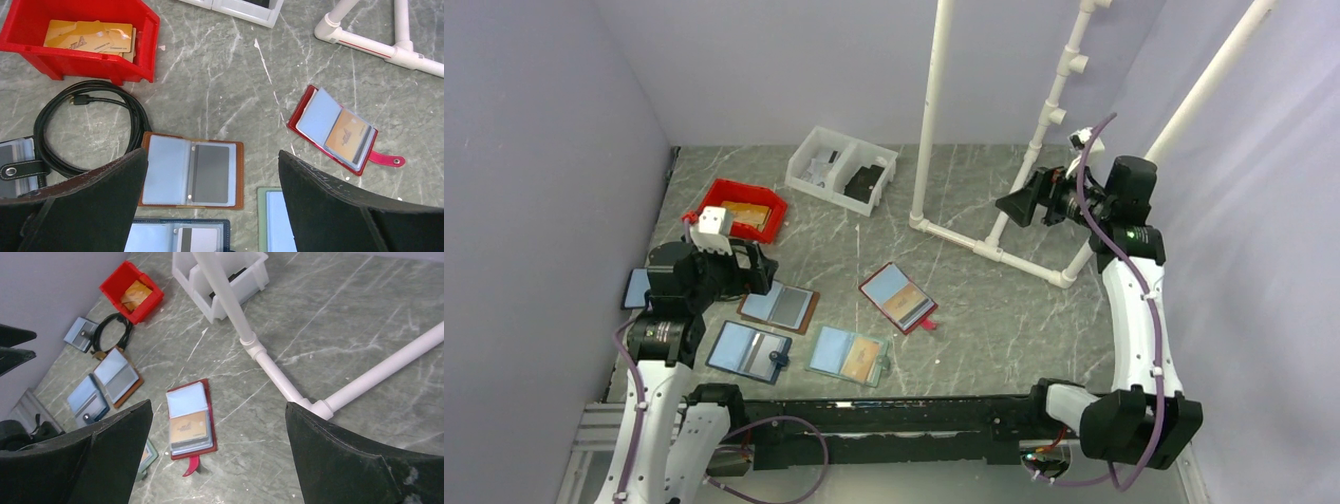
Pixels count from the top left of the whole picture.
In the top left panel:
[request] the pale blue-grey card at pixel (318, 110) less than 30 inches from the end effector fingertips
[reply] yes
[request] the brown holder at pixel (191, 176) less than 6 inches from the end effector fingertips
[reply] no
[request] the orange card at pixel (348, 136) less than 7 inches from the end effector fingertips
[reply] no
